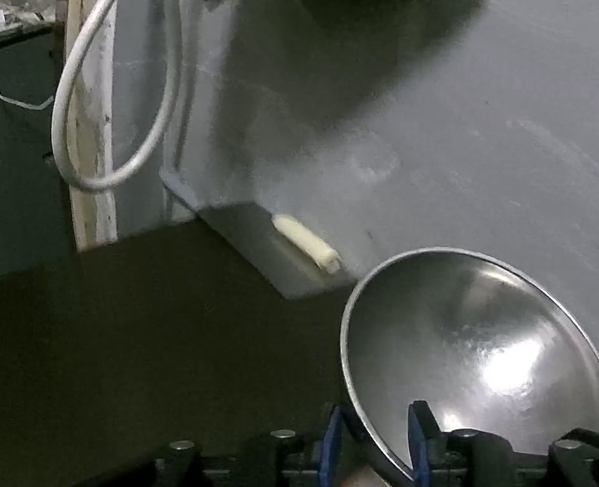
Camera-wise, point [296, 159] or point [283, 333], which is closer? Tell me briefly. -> Point [283, 333] is closer.
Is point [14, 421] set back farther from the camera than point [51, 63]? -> no
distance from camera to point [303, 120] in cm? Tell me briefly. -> It's roughly 46.3 cm from the lens.
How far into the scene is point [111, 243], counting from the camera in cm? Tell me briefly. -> Close to 46.6 cm.
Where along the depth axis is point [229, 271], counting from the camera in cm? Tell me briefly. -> Looks like 45.1 cm.
